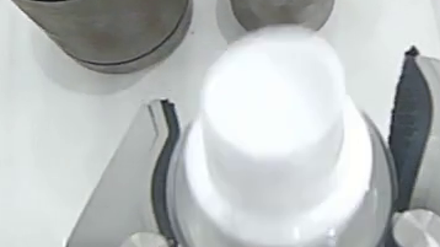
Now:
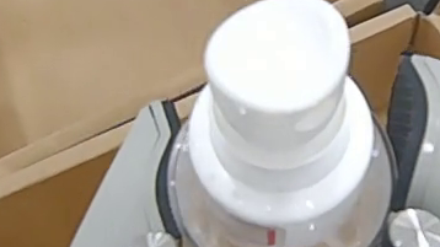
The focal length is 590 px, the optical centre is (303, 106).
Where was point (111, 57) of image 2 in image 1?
out of view
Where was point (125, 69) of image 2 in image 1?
out of view
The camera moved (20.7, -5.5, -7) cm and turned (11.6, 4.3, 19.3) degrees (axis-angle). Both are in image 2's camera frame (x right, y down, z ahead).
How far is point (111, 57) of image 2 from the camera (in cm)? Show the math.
In image 1: out of view, so can't triangulate
Estimated depth ≈ 31.6 cm
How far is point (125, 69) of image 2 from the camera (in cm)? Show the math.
In image 1: out of view, so can't triangulate
Estimated depth ≈ 31.1 cm
